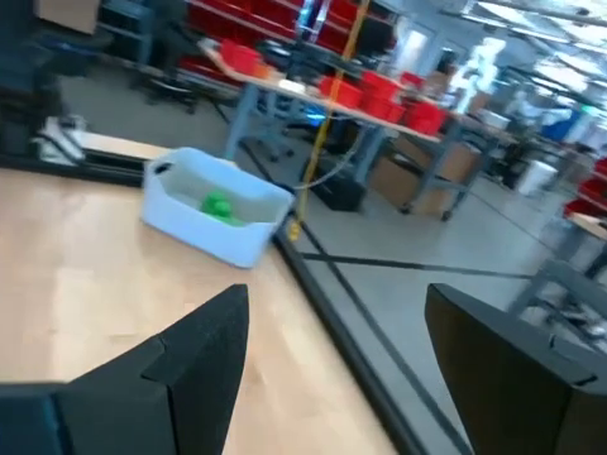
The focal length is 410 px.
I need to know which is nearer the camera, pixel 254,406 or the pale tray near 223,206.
Pixel 254,406
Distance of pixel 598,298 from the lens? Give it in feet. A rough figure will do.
7 ft
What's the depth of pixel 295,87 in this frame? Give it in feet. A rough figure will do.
9 ft
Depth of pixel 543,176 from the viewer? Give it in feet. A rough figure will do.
18 ft
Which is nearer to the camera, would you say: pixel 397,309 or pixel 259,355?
Pixel 259,355
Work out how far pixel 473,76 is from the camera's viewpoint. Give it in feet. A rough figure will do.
11 ft
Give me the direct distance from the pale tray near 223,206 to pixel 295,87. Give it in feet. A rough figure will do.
7 ft
